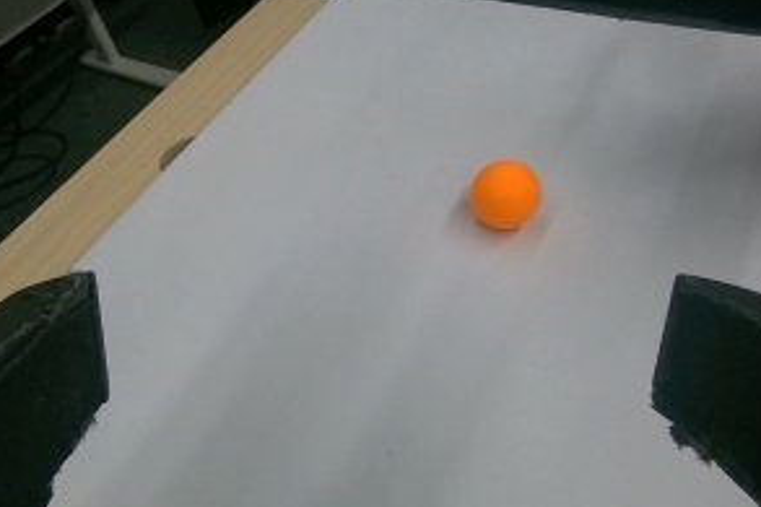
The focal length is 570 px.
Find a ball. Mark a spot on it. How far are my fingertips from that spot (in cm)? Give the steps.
Where the fingertips would meet: pixel (377, 292), depth ≈ 11.4 cm
Ball: pixel (507, 193), depth ≈ 31.6 cm
Ahead = object depth − fingertip depth = 31.6 − 11.4 = 20.2 cm
Right of the fingertips ≈ 9.0 cm
Down from the fingertips ≈ -4.2 cm
Distance = √(ahead² + right² + down²) = √(20.2² + 9.0² + (-4.2)²) = 22.5 cm
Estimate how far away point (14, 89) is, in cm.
179.2
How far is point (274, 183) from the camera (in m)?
0.399
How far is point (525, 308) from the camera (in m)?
0.310
